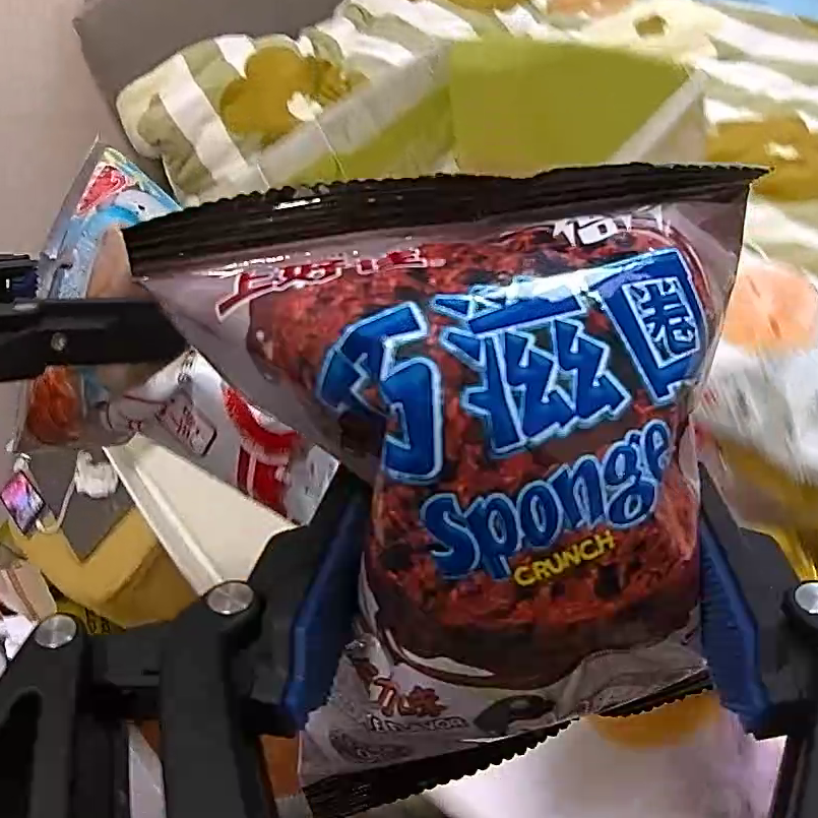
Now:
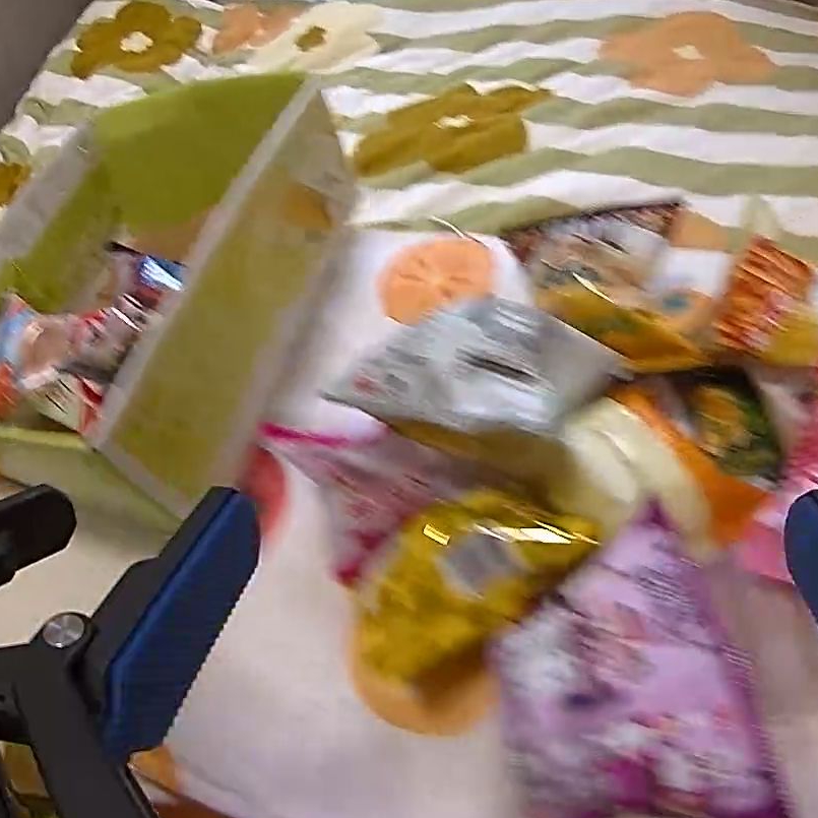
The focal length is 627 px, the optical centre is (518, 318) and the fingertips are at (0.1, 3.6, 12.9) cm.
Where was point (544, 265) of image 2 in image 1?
out of view
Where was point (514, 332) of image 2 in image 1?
out of view
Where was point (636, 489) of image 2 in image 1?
out of view
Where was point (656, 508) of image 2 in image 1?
out of view
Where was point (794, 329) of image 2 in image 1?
out of view
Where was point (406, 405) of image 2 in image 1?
[746, 431]
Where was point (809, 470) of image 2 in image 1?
out of view
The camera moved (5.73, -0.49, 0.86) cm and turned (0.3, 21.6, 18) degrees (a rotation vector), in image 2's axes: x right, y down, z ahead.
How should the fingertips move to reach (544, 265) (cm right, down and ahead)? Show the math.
In image 1: out of view, so can't triangulate
Depth by eye ≈ 34.0 cm
Right of the camera = (x − centre x) × depth / focal length = (544 − 518) × 34.0 / 627 = 1.4 cm
Down from the camera = (y − centre y) × depth / focal length = (265 − 318) × 34.0 / 627 = -2.9 cm
Offset = (right, down, depth) − fingertips = (1.4, -2.9, 34.0) − (0.1, 3.6, 12.9) = (1.3, -6.5, 21.1) cm
Is that point where the fingertips would close? no
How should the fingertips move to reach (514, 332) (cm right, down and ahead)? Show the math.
In image 1: out of view, so can't triangulate
Depth by eye ≈ 27.7 cm
Right of the camera = (x − centre x) × depth / focal length = (514 − 518) × 27.7 / 627 = -0.2 cm
Down from the camera = (y − centre y) × depth / focal length = (332 − 318) × 27.7 / 627 = 0.6 cm
Offset = (right, down, depth) − fingertips = (-0.2, 0.6, 27.7) − (0.1, 3.6, 12.9) = (-0.3, -3.0, 14.8) cm
Is that point where the fingertips would close? no
